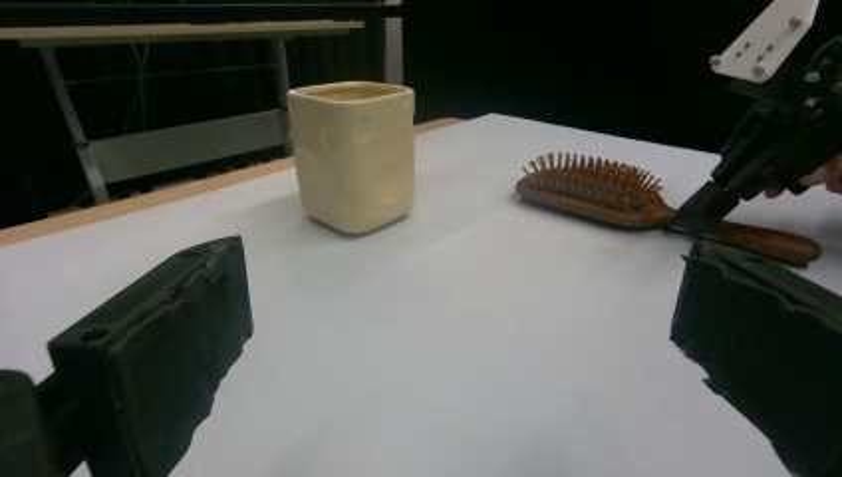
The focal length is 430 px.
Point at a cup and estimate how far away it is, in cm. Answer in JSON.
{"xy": [352, 134], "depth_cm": 31.2}
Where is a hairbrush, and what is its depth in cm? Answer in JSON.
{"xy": [594, 187], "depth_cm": 37.6}
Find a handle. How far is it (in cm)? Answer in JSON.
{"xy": [787, 247], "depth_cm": 32.4}
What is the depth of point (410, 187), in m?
0.38
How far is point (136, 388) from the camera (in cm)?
5.9
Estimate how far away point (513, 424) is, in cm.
19.8
